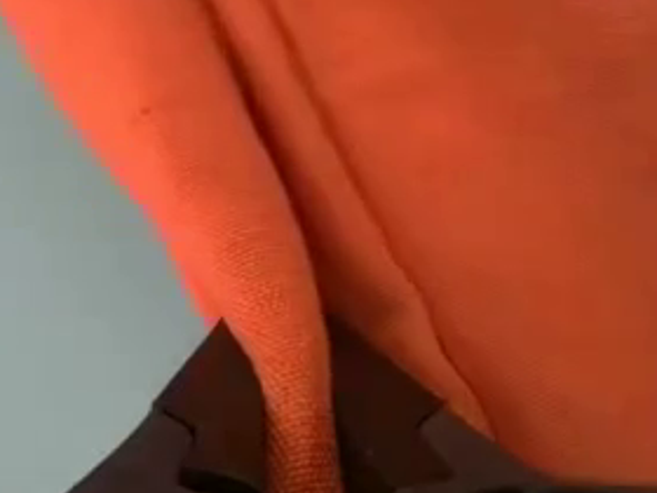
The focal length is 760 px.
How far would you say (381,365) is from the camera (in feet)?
0.292

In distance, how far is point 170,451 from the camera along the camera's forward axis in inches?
2.57

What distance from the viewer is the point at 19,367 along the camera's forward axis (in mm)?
208

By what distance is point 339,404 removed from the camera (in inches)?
3.15

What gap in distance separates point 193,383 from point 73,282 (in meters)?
0.125

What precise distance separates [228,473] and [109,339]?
0.134 meters

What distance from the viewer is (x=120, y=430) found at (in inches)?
7.46

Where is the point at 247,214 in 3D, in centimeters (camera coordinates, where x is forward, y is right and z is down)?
(9.4, -1.0, -0.4)

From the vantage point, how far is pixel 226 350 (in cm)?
8.9

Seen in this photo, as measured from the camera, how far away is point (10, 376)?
0.690 ft

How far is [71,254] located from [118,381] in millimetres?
35

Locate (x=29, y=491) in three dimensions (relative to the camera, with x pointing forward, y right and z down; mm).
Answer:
(211, -87, 72)

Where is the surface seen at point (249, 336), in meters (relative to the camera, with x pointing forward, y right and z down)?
(0.087, -0.009, 0.010)

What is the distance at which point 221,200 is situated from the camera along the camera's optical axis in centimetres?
9.5

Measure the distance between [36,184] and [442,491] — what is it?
165 millimetres

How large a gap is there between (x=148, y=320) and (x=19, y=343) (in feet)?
0.173

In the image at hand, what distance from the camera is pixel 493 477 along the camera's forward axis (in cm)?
6.5
